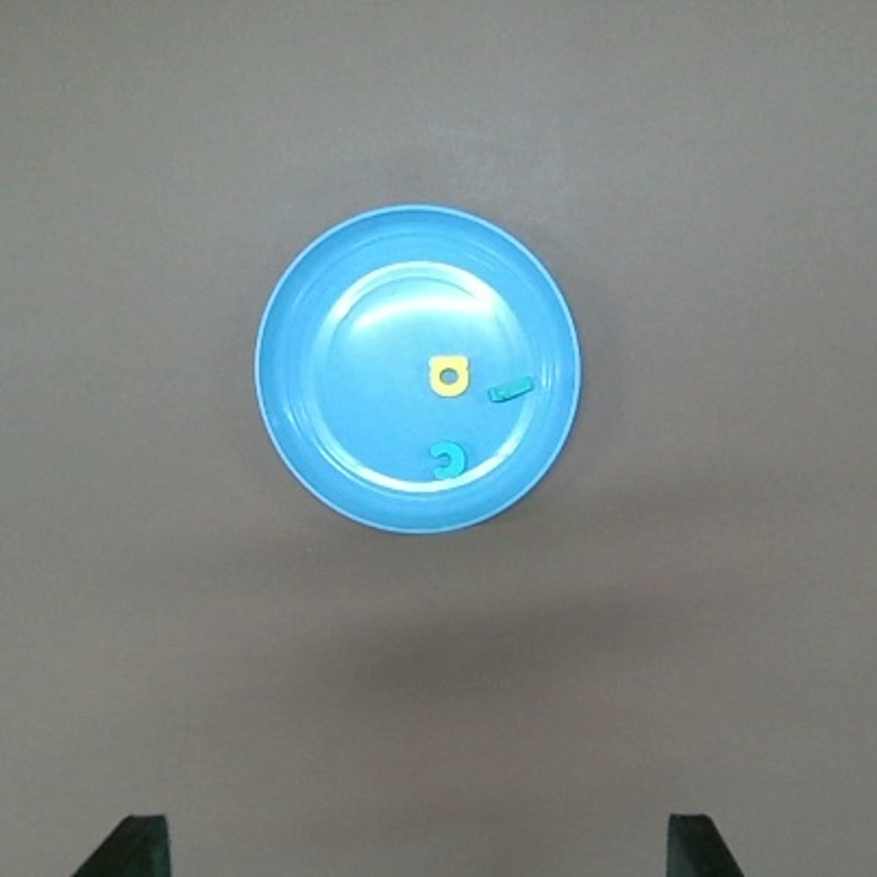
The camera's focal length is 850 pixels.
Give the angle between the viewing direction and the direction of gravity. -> 7 deg
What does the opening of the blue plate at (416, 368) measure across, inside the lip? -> 19 cm
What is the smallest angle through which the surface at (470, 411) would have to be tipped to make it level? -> 0 deg
